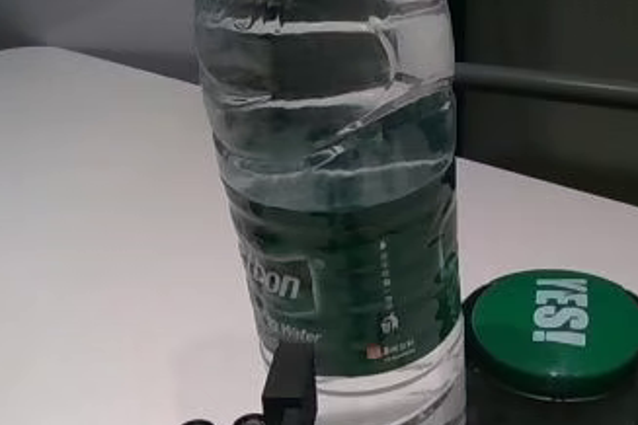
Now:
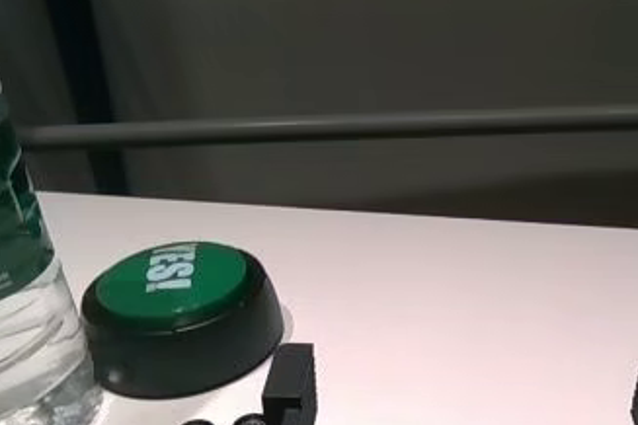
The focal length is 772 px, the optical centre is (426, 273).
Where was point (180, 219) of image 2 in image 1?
[551, 218]
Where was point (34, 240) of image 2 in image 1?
[445, 299]
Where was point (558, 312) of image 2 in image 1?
out of view
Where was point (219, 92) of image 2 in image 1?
[577, 38]
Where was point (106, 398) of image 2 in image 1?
out of view
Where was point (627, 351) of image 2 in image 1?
out of view
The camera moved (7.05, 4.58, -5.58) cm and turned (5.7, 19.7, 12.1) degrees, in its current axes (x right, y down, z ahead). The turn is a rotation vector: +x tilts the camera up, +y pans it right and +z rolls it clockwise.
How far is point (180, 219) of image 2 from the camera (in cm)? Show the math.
Same point in image 1: (551, 218)
Lens distortion: small
Without the rotation = (551, 218) rotated by (-5.7, -19.7, -12.1) degrees = (278, 298)
Shift in x = 278 - 180 = 98 px
Pixels from centre = 278 - 426 = -148 px
Depth = (focal length × move right - pixels from centre × move ahead) / shift = (772 × 7.05 - (-148) × (-5.58)) / 98 = (5442.6 - 825.84) / 98 = 4616.76 / 98 = 47.1 cm
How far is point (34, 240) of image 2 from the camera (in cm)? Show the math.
Same point in image 1: (445, 299)
Lens distortion: small
Without the rotation = (445, 299) rotated by (-5.7, -19.7, -12.1) degrees = (186, 404)
Shift in y = 404 - 240 = 164 px
Pixels from centre = 404 - 273 = 131 px
Depth = (focal length × move down - pixels from centre × move ahead) / shift = (772 × 4.58 - 131 × (-5.58)) / 164 = (3535.76 - (-730.98)) / 164 = 4266.74 / 164 = 26.0 cm
